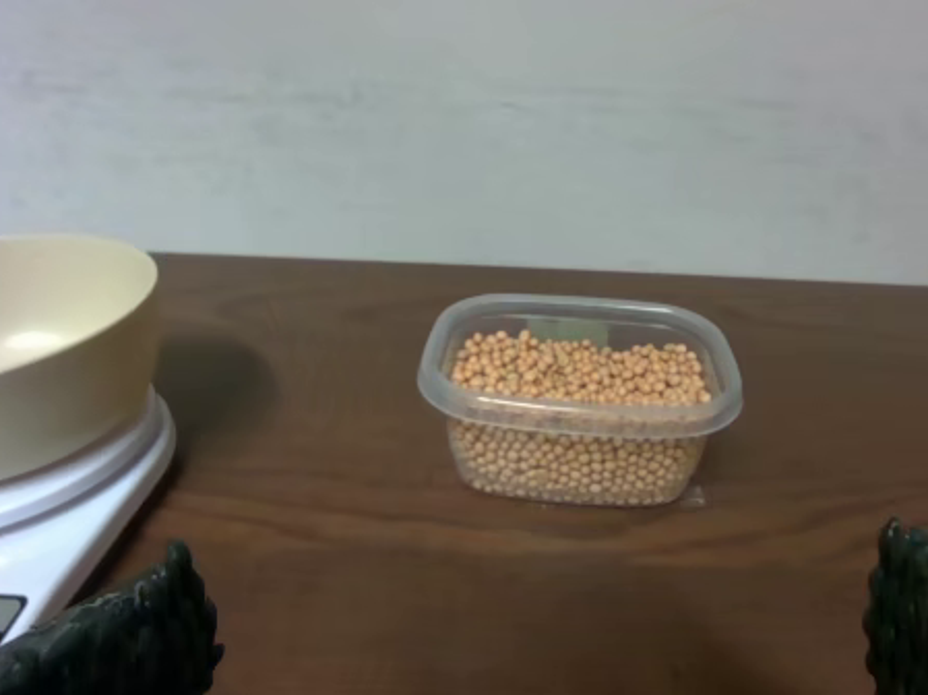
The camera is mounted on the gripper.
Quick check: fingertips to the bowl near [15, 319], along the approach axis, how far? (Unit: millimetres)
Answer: roughly 276 mm
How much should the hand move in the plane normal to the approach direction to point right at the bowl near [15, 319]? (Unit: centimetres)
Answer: left by 28.7 cm, down by 5.8 cm
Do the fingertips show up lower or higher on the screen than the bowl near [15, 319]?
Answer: lower
